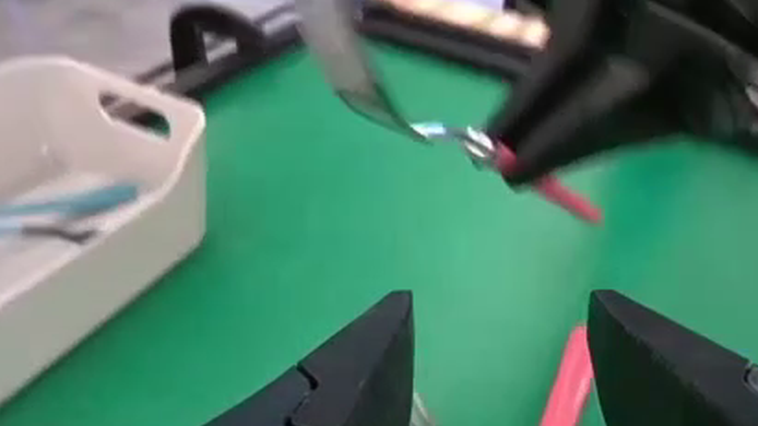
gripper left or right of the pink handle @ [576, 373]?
left

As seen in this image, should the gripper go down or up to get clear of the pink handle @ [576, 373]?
up

